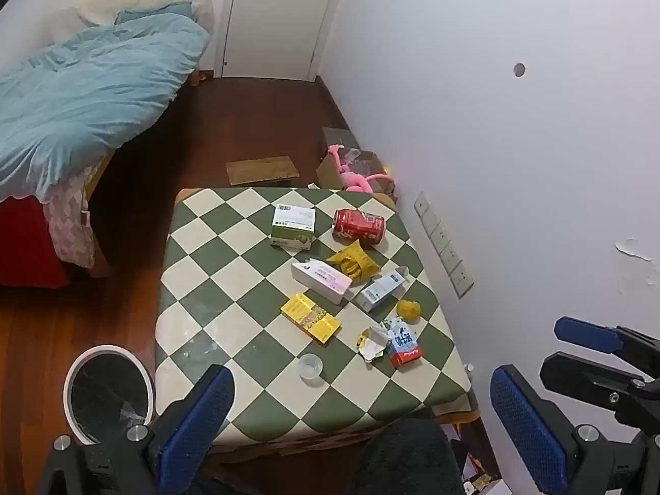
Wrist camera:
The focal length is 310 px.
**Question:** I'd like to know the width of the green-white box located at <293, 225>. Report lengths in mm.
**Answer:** 89 millimetres

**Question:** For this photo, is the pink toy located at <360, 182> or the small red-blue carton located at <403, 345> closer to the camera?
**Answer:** the small red-blue carton

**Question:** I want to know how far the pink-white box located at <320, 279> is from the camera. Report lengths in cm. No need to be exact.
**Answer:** 58 centimetres

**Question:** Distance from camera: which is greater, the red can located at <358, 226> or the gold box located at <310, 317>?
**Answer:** the red can

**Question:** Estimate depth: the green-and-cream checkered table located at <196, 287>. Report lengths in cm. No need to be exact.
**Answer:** 52 centimetres

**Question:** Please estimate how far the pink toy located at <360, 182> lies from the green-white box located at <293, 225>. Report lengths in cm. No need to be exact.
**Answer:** 71 centimetres

